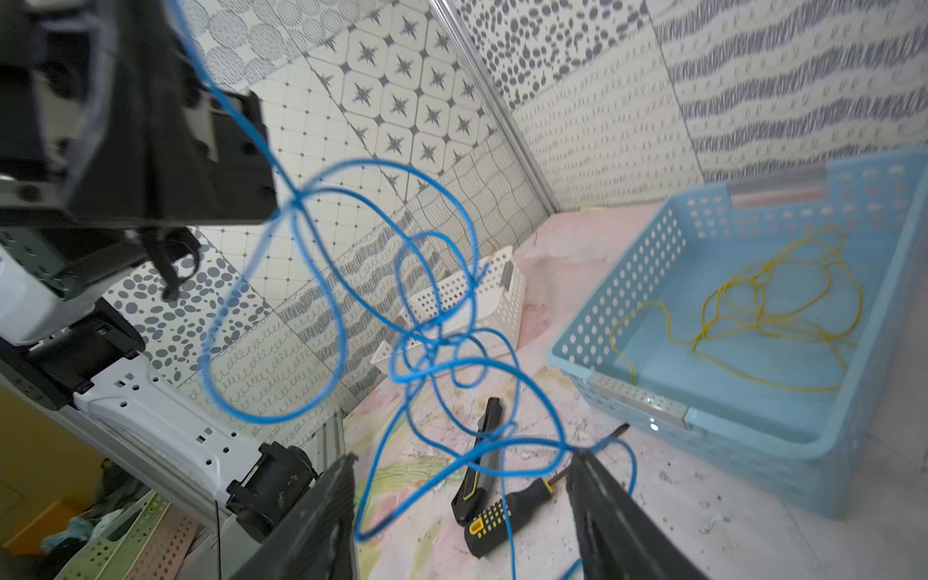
**Is the white basket @ [498, 317] leftwards compared to the claw? Return a boolean.**
False

**Could you estimate how far the white basket @ [498, 317] is from the camera?**
Around 0.491 metres

**The screwdriver @ [485, 534] relative to the end effector axis, up/down, as seen from the wrist camera?**
0.242 metres down

